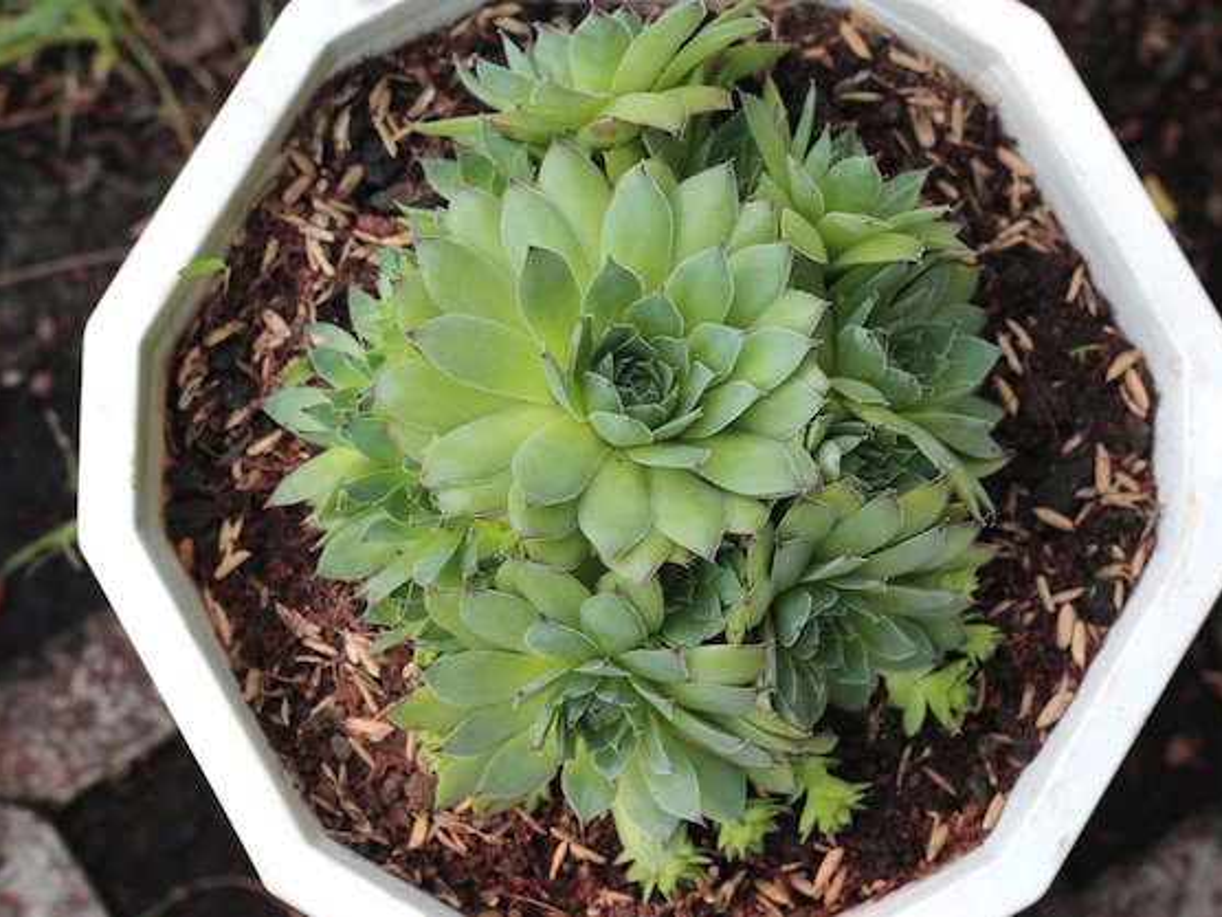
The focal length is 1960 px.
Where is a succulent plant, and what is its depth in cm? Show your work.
Position in the image: (596, 711)
Edge pixels: (425, 641), (794, 786)
Apparent span = sqrt((794 - 425)**2 + (786 - 641)**2) = 396 px
True span ~ 8.2 cm
Distance = focal length * true span / apparent span = 1960 * 8.2 / 396 = 40.6 cm
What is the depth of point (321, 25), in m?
0.466
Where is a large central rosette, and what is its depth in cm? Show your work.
Position in the image: (605, 361)
Edge pixels: (390, 300), (812, 418)
Apparent span = sqrt((812 - 390)**2 + (418 - 300)**2) = 438 px
True span ~ 8.6 cm
Distance = focal length * true span / apparent span = 1960 * 8.6 / 438 = 38.5 cm
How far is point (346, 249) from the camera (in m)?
0.481
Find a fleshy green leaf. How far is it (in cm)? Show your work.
Position in the image: (484, 357)
Edge pixels: (420, 328), (550, 390)
Apparent span = sqrt((550 - 420)**2 + (390 - 328)**2) = 144 px
True span ~ 2.8 cm
Distance = focal length * true span / apparent span = 1960 * 2.8 / 144 = 38.1 cm
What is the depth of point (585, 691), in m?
0.397
